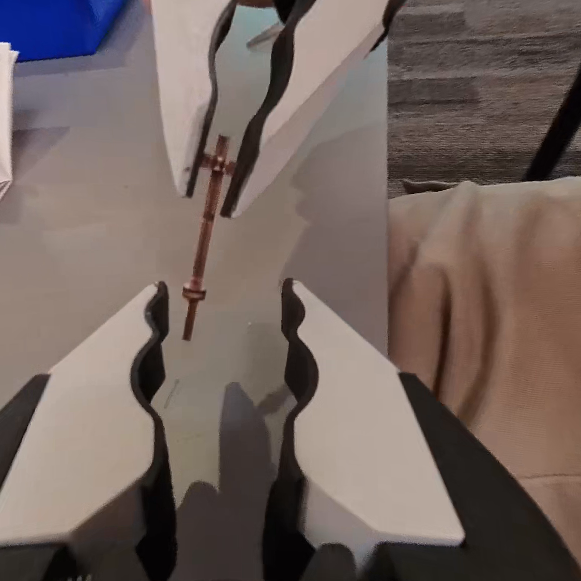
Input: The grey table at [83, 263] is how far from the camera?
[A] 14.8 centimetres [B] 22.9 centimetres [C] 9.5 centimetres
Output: B
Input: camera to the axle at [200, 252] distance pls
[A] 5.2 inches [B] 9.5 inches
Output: A
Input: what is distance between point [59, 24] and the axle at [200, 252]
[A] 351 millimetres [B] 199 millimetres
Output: A
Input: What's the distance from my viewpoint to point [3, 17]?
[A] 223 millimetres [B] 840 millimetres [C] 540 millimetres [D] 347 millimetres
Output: D
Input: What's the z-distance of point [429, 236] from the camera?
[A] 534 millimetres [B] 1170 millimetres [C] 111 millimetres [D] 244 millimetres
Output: D
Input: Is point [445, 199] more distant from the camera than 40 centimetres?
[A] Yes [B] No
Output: B
